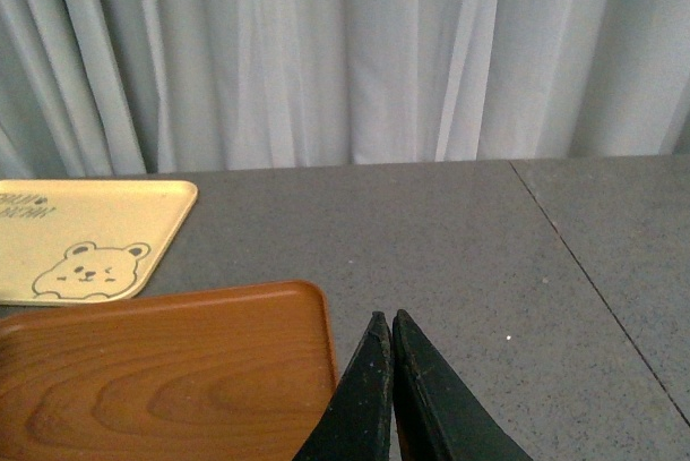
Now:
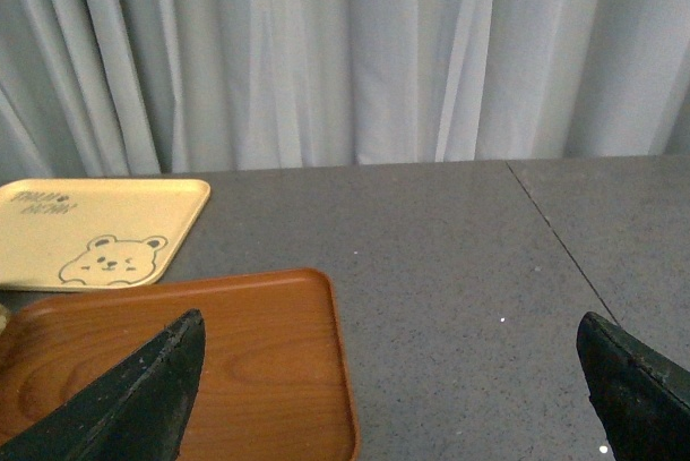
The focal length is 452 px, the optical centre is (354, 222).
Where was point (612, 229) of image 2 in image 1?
[623, 236]
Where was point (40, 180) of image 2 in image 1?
[17, 181]
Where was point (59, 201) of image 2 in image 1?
[37, 203]
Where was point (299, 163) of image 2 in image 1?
[292, 162]
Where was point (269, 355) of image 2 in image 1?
[257, 378]
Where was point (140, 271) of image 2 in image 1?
[120, 282]
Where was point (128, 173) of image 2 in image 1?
[111, 173]
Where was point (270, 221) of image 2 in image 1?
[261, 226]
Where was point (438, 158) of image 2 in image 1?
[438, 157]
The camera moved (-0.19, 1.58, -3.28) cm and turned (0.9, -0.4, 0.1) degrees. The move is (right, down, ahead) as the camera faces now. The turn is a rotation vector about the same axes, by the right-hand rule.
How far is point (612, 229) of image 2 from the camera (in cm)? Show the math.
Match in image 1: (623, 236)
Lens distortion: small
Without the rotation = (623, 236) rotated by (-0.9, 0.4, -0.1) degrees = (627, 243)
Shift in x = 627 − 612 = 15 px
Pixels from centre = 627 − 354 = 273 px
Depth = (focal length × move right − pixels from centre × move ahead) ÷ shift = (452 × (-0.19) − 273 × (-3.28)) ÷ 15 = (-85.88 − (-895.44)) ÷ 15 = 809.56 ÷ 15 = 54.0 cm
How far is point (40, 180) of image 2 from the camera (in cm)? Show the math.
Match in image 1: (17, 181)
Lens distortion: small
Without the rotation = (17, 181) rotated by (-0.9, 0.4, -0.1) degrees = (22, 189)
Shift in x = 22 − 40 = -18 px
Pixels from centre = 22 − 354 = -332 px
Depth = (focal length × move right − pixels from centre × move ahead) ÷ shift = (452 × (-0.19) − (-332) × (-3.28)) ÷ (-18) = (-85.88 − 1088.96) ÷ (-18) = -1174.84 ÷ (-18) = 65.3 cm
